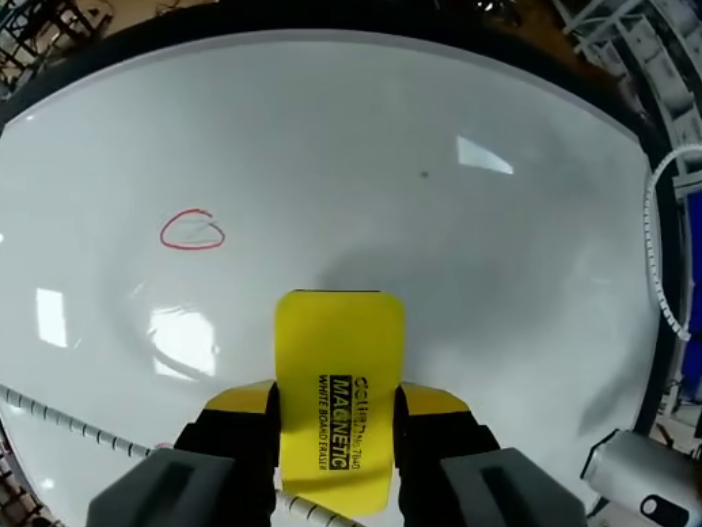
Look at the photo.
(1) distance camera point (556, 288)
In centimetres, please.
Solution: 17.4 centimetres.
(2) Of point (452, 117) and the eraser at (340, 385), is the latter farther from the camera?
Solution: No.
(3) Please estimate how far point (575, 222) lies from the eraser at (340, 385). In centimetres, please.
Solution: 21.9 centimetres.
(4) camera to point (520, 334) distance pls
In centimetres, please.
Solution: 16.9 centimetres.
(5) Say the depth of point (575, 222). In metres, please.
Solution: 0.179 metres.
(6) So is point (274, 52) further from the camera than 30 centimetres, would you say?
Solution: No.
